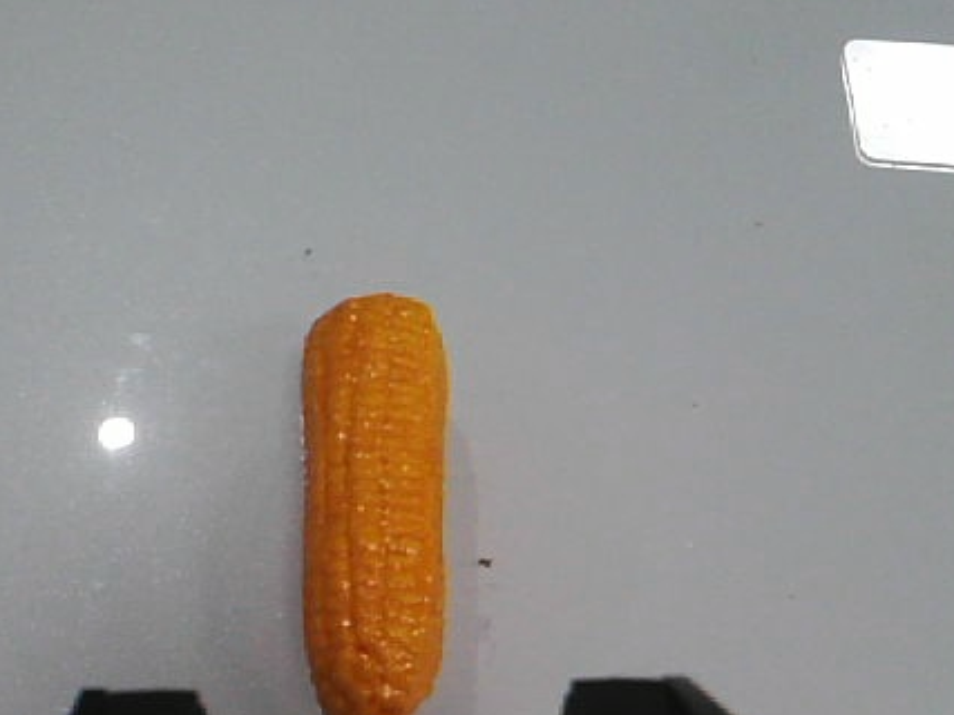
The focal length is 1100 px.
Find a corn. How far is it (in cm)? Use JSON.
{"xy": [374, 372], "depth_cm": 31.1}
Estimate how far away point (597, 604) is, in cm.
32.7
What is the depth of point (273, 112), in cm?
42.3
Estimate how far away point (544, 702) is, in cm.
31.2
